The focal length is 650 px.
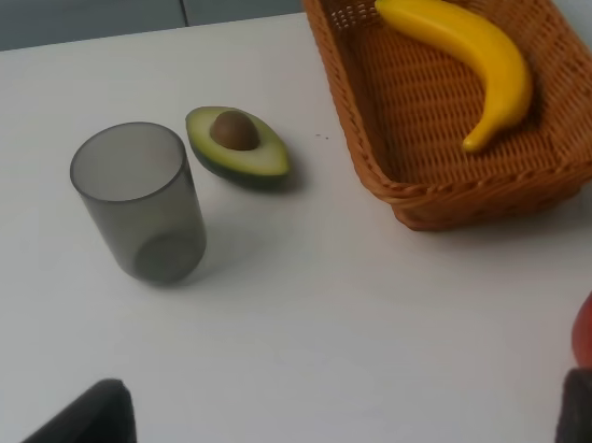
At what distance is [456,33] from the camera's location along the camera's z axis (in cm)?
55.7

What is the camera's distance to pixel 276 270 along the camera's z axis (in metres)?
0.466

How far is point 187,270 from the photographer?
0.457 metres

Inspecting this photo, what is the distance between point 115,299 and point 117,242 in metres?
0.053

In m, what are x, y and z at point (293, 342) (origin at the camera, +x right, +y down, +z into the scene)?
(-0.002, 0.079, 0.428)

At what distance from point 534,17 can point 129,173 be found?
0.352 metres

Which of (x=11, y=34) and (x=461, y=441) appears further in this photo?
(x=11, y=34)

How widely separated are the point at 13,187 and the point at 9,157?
3.7 centimetres

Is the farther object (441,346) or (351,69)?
(351,69)

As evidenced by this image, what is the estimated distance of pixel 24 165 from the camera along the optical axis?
549 mm

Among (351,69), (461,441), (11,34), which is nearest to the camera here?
(461,441)

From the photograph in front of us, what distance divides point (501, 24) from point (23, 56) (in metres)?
0.449

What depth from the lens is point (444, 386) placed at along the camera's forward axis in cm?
40.2

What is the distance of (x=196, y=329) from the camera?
0.438 meters

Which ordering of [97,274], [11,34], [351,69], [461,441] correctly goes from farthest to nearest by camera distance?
[11,34] > [351,69] > [97,274] > [461,441]

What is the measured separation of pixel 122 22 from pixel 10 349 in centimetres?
41.9

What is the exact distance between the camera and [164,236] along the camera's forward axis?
41.8 centimetres

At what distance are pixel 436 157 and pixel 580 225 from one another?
0.384ft

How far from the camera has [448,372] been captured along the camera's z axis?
1.337ft

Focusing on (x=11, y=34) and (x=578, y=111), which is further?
(x=11, y=34)

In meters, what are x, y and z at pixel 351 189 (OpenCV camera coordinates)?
(0.043, -0.025, 0.511)

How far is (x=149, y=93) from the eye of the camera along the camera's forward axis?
23.62 inches

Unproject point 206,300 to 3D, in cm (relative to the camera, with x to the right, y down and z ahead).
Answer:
(-6.2, 5.5, 45.3)
